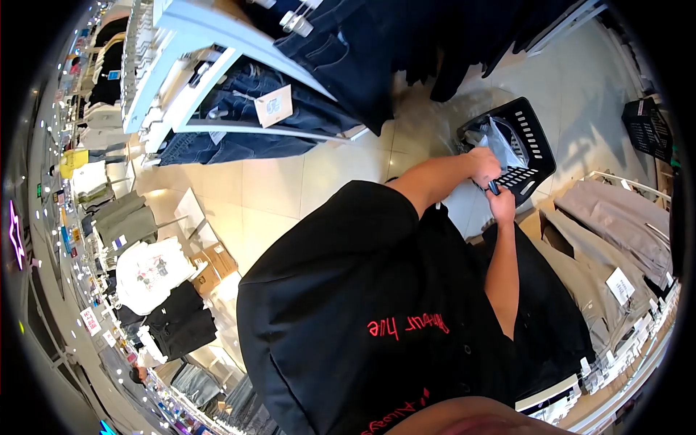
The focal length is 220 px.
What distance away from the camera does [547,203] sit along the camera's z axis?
1018 mm

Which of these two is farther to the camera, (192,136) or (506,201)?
(506,201)

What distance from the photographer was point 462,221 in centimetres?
132.8

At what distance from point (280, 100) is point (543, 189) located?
1625 millimetres

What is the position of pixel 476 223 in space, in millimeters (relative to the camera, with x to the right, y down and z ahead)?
(849, -26, 1287)

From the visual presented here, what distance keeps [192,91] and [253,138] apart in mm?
348

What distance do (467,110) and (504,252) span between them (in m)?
1.164

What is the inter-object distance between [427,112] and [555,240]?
1.093m

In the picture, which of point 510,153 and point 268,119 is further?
point 510,153

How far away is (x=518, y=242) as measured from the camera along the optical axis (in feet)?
2.766

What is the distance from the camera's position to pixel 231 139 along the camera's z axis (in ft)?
1.754

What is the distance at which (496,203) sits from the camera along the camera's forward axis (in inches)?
19.44

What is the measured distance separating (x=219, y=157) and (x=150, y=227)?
1.488 m

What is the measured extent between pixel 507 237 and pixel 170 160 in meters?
0.877

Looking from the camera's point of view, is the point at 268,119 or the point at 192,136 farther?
the point at 268,119

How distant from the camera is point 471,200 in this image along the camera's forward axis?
4.361 feet

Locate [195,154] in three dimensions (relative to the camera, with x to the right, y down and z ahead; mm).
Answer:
(-409, -197, 472)

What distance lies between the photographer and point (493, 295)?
362 mm

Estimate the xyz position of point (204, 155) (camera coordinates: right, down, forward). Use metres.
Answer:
(-0.395, -0.199, 0.500)

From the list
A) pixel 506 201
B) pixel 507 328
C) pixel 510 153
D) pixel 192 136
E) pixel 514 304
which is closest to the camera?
pixel 507 328

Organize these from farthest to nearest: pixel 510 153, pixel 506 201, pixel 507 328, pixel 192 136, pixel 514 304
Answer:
pixel 510 153 > pixel 506 201 > pixel 192 136 > pixel 514 304 > pixel 507 328

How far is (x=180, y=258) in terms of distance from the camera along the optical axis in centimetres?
149.0

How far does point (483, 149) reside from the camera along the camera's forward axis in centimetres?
48.6
